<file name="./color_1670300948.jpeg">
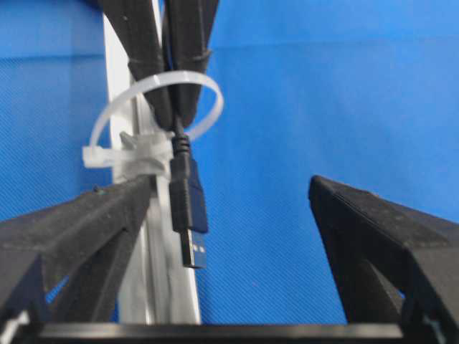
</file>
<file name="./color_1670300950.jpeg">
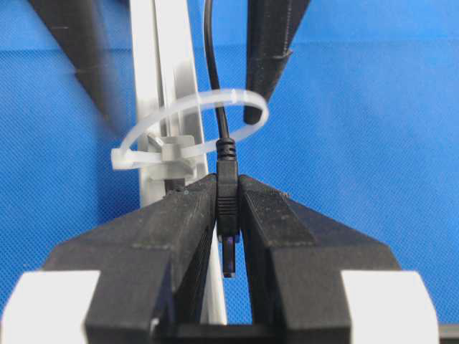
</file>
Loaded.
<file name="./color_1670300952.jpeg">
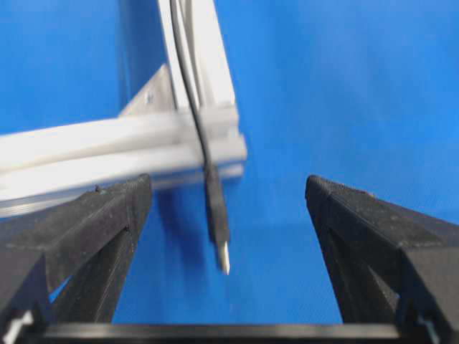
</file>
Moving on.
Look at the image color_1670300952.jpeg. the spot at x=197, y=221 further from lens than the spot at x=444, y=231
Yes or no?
yes
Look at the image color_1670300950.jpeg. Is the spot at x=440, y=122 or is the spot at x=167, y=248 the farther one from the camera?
the spot at x=440, y=122
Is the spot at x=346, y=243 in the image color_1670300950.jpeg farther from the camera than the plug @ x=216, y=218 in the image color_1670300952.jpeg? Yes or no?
no
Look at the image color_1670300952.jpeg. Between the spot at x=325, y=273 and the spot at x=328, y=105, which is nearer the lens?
the spot at x=325, y=273
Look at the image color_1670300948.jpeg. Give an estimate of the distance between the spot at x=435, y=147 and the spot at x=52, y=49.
223 millimeters
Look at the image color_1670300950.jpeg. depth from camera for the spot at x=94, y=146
222 millimeters
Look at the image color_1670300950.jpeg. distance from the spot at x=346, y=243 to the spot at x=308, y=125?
168 millimeters
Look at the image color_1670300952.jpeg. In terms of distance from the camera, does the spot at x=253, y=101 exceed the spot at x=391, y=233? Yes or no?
yes
